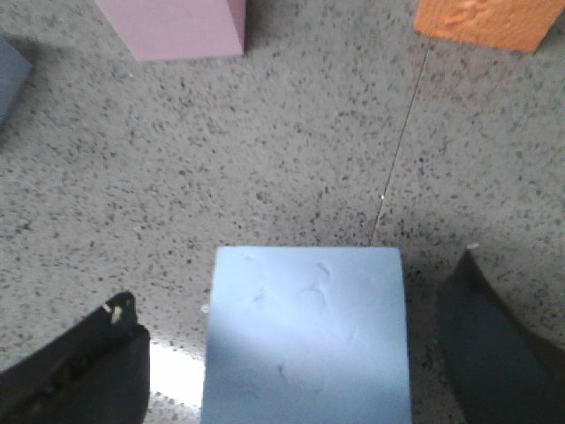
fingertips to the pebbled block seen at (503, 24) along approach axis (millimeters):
121
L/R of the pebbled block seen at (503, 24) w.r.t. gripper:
right
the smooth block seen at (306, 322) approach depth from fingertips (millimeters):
13
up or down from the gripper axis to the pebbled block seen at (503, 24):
up
